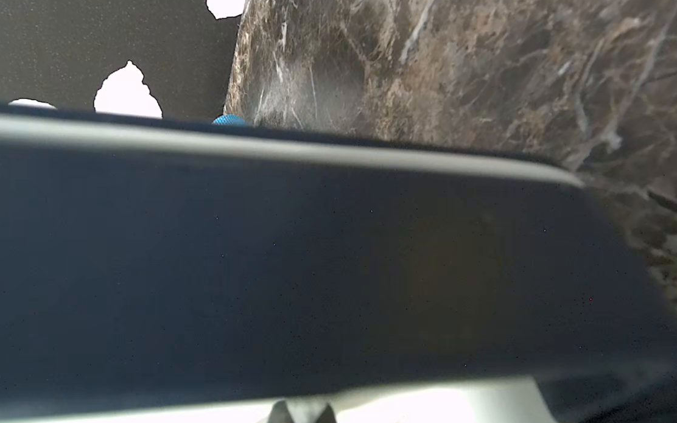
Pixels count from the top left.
viewer distance to pixel (119,84):
41 cm
pixel (503,11) vs pixel (635,160) closest:
pixel (635,160)
pixel (661,15) depth value:
11 cm
closer one (pixel (533,67), pixel (113,44)):
pixel (533,67)
pixel (652,230) distance to camera:
12 cm
est. distance pixel (635,160) to pixel (113,44):
41 cm
dist pixel (503,11) to pixel (661,15):
5 cm
